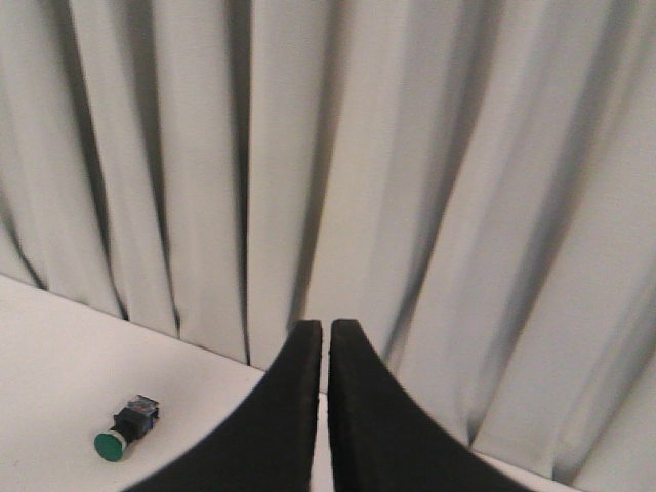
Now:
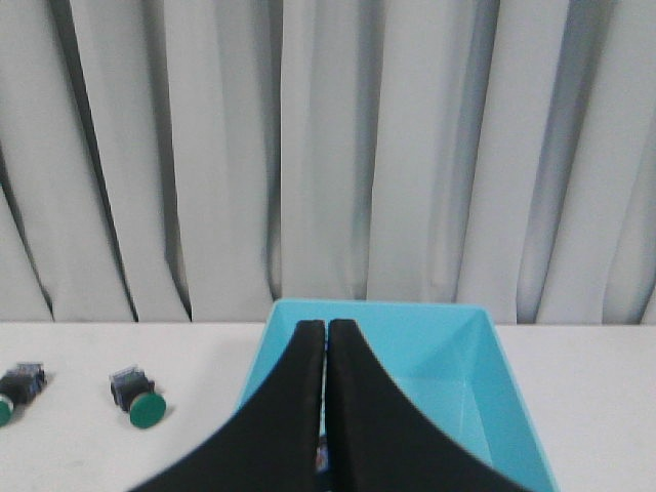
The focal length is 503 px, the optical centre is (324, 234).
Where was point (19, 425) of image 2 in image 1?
[126, 464]
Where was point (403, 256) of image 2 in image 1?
[533, 409]
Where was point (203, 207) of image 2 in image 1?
[333, 299]
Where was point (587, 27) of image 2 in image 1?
out of view
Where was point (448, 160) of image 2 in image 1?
[621, 334]
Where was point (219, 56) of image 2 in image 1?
[388, 174]
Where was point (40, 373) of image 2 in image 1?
[155, 413]
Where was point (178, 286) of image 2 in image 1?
hidden
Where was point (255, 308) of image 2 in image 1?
hidden
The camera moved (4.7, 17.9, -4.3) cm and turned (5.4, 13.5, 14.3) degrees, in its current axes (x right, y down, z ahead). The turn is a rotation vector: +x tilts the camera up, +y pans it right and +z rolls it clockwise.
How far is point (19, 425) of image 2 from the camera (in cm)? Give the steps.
Match in image 1: (126, 464)
Lens distortion: small
With the camera's turn undone = (126, 464) rotated by (-5.4, -13.5, -14.3) degrees = (42, 624)
Disparity in y = 624 − 425 = 199 px
Pixels from centre = 624 − 234 = 390 px
Depth = (focal length × move down − pixels from centre × move ahead) ÷ disparity = (503 × 17.9 − 390 × (-4.3)) ÷ 199 = (9003.7 − (-1677)) ÷ 199 = 10680.7 ÷ 199 = 53.7 cm
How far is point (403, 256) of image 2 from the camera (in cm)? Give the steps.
Match in image 1: (533, 409)
Lens distortion: small
With the camera's turn undone = (533, 409) rotated by (-5.4, -13.5, -14.3) degrees = (449, 407)
Disparity in y = 407 − 256 = 151 px
Pixels from centre = 407 − 234 = 173 px
Depth = (focal length × move down − pixels from centre × move ahead) ÷ disparity = (503 × 17.9 − 173 × (-4.3)) ÷ 151 = (9003.7 − (-743.9)) ÷ 151 = 9747.6 ÷ 151 = 64.6 cm
